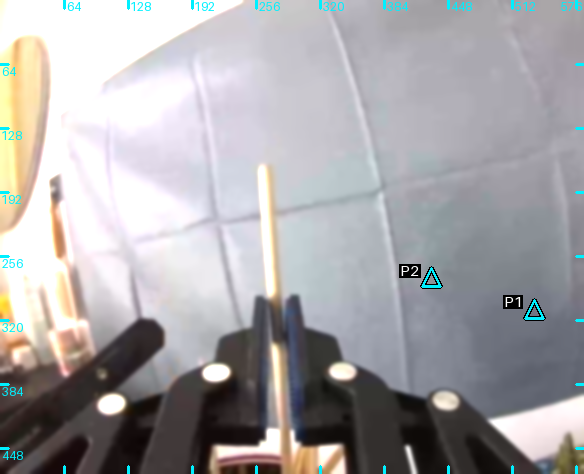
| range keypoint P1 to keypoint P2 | 13.4 cm. |
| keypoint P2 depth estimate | 34.0 cm. |
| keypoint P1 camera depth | 29.8 cm. |
